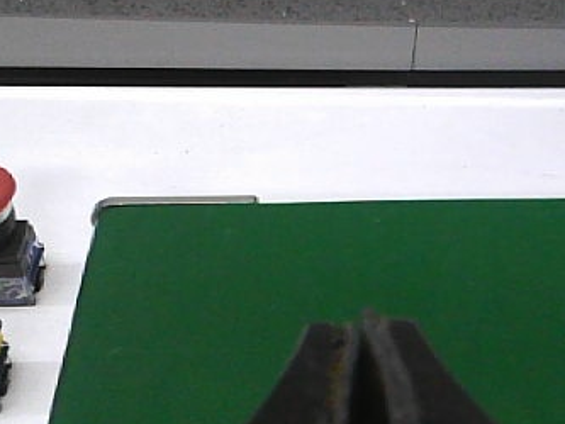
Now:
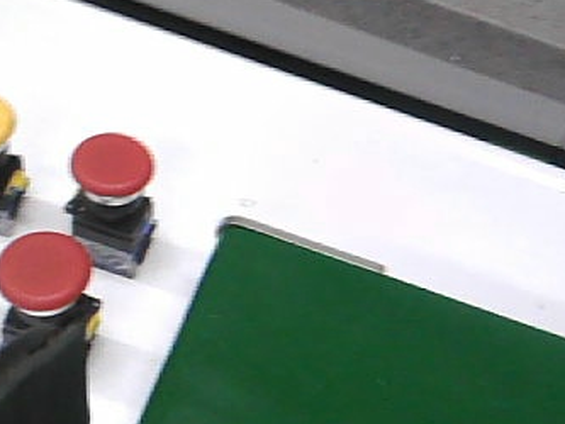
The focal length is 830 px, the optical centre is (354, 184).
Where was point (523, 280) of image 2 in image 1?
[410, 188]
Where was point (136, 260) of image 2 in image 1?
[33, 286]
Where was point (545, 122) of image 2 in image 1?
[389, 48]
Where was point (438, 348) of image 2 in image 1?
[323, 248]
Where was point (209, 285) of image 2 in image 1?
[94, 262]
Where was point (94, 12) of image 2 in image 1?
out of view
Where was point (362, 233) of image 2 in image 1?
hidden
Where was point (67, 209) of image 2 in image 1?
out of view
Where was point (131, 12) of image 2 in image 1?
out of view
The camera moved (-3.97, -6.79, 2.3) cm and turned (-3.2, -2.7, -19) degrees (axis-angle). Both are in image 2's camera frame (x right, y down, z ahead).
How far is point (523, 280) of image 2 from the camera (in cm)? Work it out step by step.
In image 1: (410, 188)
Lens distortion: small
Corrected for the turn = (410, 188) rotated by (3.2, 2.7, 19) degrees = (452, 167)
Parallax in y = 167 - 280 = -113 px
Pixels from centre = 167 - 184 = -17 px
Depth = (focal length × move down - pixels from centre × move ahead) / parallax = (830 × (-6.79) - (-17) × 2.3) / (-113) = (-5635.7 - (-39.1)) / (-113) = -5596.6 / (-113) = 49.5 cm
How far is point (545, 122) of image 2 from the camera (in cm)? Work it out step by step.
In image 1: (389, 48)
Lens distortion: small
Corrected for the turn = (389, 48) rotated by (3.2, 2.7, 19) degrees = (479, 26)
Parallax in y = 26 - 122 = -96 px
Pixels from centre = 26 - 184 = -158 px
Depth = (focal length × move down - pixels from centre × move ahead) / parallax = (830 × (-6.79) - (-158) × 2.3) / (-96) = (-5635.7 - (-363.4)) / (-96) = -5272.3 / (-96) = 54.9 cm
